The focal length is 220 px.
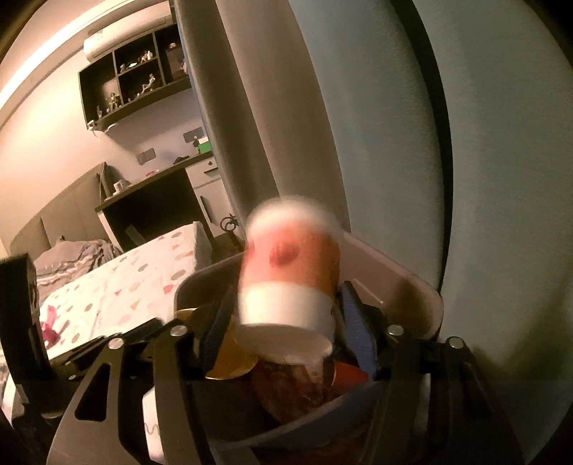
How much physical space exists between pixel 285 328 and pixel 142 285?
15.78 inches

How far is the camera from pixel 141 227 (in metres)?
1.498

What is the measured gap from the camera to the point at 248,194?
39.5 centimetres

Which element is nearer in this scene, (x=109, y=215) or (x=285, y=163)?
(x=285, y=163)

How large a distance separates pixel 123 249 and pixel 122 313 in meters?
1.265

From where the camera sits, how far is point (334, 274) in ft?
0.377

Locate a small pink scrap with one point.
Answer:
[50,322]

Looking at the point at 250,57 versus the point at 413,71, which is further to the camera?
the point at 250,57

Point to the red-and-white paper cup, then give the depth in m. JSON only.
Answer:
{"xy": [290, 272], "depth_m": 0.103}

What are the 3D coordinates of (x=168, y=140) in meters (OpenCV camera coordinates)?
(-0.993, -0.798, 1.574)

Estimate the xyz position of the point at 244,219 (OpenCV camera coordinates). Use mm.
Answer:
(-79, -28, 422)

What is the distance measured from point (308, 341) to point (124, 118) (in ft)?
6.972

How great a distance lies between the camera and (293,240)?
0.112 m

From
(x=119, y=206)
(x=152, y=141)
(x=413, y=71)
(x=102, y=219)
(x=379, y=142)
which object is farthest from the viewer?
(x=152, y=141)

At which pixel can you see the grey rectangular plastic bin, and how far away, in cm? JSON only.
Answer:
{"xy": [423, 297], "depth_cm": 15.8}

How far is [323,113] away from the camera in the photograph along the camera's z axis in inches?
8.68

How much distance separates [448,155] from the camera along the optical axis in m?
0.108

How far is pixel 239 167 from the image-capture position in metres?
0.371

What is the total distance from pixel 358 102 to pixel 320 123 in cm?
8.6

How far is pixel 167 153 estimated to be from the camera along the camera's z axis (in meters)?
1.615
